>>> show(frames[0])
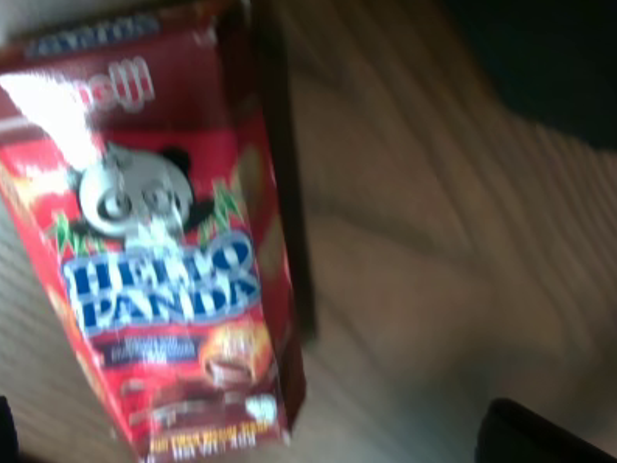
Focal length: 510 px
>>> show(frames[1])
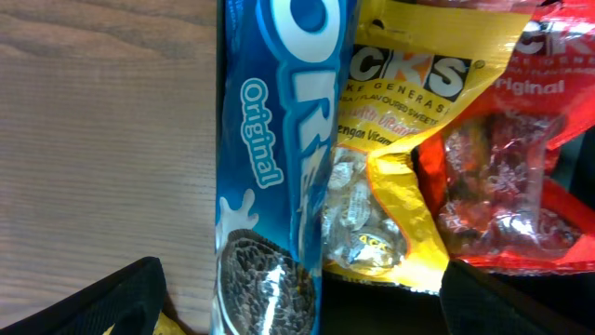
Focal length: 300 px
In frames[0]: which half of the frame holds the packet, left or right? left
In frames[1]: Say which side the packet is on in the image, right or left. right
